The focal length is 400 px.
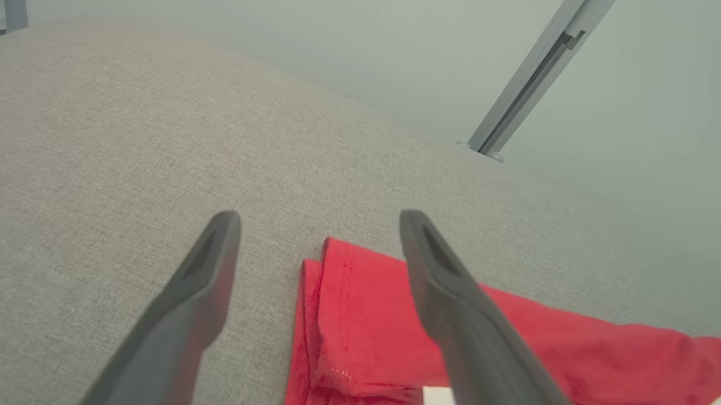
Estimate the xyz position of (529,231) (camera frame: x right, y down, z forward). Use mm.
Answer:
(152, 25, 383)

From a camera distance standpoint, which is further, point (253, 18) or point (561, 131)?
point (561, 131)

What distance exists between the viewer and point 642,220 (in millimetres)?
872

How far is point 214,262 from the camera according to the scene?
0.085 m

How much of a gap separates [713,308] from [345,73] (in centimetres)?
59.4

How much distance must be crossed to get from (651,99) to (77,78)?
84.9 cm

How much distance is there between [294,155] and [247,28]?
1.547 ft

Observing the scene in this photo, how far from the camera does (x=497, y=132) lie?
78.9 centimetres

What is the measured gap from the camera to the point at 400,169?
0.376m

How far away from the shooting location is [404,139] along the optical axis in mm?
439

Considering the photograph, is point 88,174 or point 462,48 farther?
point 462,48

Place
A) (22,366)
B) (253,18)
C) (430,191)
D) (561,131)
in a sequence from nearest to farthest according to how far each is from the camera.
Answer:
(22,366), (430,191), (253,18), (561,131)

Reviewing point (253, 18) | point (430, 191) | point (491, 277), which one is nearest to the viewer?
point (491, 277)

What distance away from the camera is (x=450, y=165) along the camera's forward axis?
1.409ft

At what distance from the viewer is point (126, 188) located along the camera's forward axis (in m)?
0.243

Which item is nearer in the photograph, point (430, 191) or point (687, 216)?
point (430, 191)

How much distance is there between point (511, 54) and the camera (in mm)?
685

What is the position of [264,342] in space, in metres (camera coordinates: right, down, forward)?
(-0.050, 0.073, 0.213)

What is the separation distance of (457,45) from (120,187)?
0.601 m

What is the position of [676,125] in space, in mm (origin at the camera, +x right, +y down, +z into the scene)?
(560, -137, 739)

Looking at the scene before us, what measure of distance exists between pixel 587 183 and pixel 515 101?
0.792 ft

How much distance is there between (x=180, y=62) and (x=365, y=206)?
0.247 metres

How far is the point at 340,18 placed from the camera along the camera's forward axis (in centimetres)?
66.3
